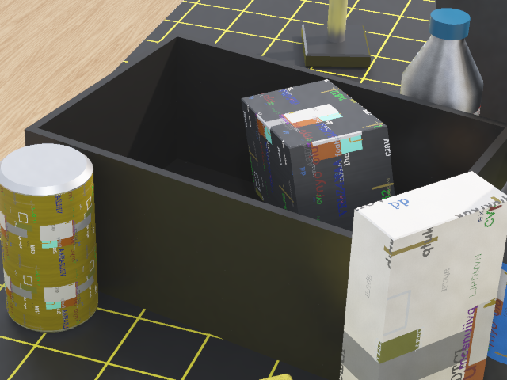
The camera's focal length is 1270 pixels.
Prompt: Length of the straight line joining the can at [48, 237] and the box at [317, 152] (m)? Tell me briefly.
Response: Approximately 0.190 meters.

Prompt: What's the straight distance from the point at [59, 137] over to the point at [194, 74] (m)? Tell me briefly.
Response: ~0.192 meters

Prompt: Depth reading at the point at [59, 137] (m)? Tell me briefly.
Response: Roughly 0.902 meters from the viewpoint.

